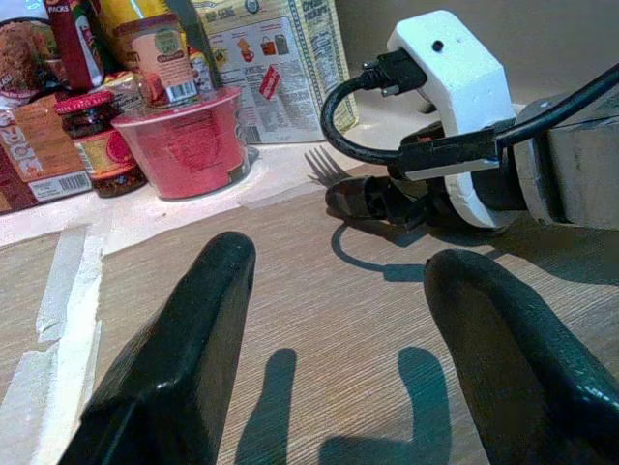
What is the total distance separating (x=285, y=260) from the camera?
0.252 metres

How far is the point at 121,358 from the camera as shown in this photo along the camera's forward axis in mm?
63

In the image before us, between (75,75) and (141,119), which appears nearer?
(141,119)

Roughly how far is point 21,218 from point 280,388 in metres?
0.429

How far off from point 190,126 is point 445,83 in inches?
9.56

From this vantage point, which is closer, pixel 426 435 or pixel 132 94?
pixel 426 435

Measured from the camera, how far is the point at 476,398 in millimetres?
84

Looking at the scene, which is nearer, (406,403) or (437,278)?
(437,278)

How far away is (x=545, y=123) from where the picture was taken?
0.475 feet

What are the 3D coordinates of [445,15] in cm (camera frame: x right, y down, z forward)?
(7.0, -11.4, 20.5)

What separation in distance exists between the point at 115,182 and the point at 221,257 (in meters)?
0.407

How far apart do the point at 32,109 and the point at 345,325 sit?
43.8cm

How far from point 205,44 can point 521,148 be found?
42.1cm

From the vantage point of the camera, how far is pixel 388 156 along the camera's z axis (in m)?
0.149

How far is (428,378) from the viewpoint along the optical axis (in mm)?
159

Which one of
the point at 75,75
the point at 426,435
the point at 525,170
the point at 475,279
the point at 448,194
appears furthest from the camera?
the point at 75,75

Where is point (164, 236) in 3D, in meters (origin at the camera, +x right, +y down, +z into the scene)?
(-0.122, 0.005, 0.319)

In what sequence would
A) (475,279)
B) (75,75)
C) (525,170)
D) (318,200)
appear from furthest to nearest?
(75,75) → (318,200) → (525,170) → (475,279)

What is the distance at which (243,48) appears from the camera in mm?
435

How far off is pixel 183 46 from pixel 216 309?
38.6cm

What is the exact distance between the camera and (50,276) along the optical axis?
0.973 ft

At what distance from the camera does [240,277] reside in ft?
0.287

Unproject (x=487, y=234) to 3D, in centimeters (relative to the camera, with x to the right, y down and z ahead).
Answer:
(10.5, 0.2, 23.3)
